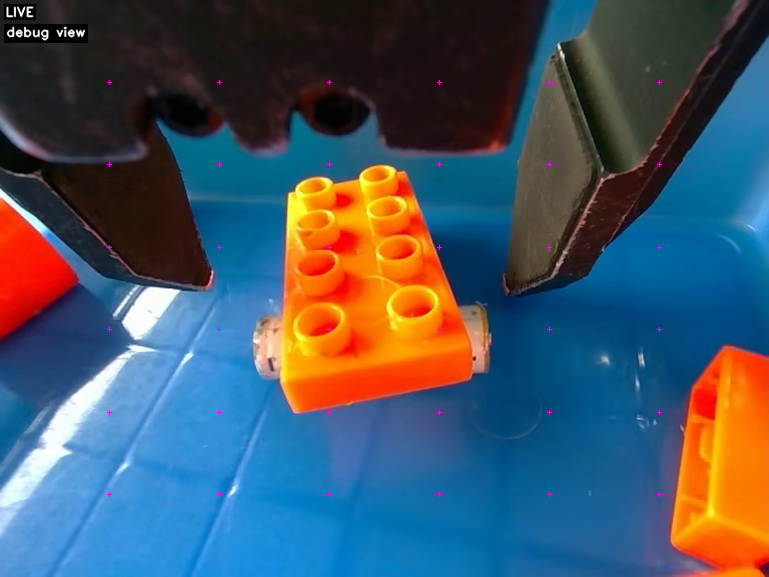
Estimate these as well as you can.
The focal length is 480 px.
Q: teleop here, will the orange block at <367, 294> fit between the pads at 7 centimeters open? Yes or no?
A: Yes
